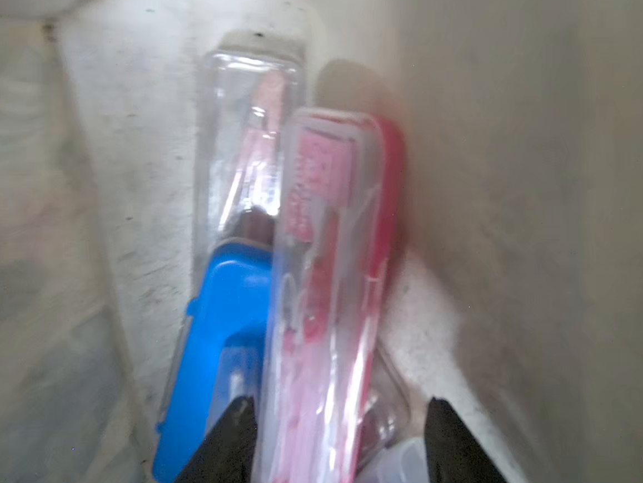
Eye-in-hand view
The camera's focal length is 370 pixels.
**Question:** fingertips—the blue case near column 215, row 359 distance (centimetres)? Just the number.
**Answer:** 9.2

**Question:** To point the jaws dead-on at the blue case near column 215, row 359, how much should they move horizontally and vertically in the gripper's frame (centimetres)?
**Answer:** 6.0 left and 4.3 down

